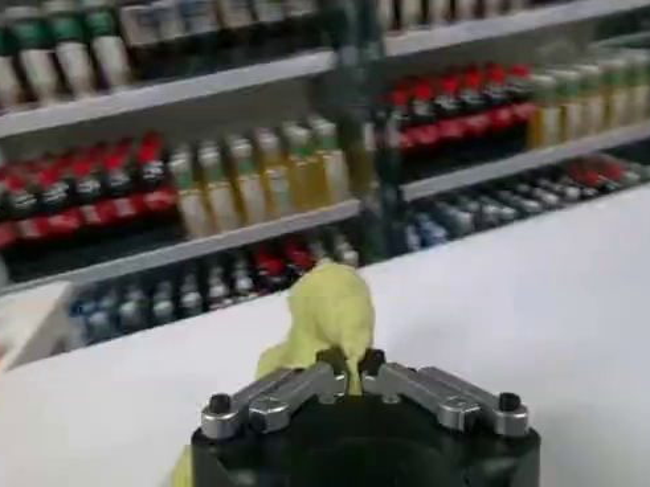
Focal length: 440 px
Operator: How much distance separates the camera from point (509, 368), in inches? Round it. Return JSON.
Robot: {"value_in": 16}
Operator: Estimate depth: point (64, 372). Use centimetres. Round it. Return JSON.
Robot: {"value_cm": 52}
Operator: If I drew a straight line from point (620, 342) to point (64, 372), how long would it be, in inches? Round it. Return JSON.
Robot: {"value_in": 24}
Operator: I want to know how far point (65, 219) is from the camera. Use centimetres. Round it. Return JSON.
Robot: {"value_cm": 99}
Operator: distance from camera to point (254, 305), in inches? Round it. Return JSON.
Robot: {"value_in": 23}
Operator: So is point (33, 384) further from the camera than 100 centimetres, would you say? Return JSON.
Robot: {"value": false}
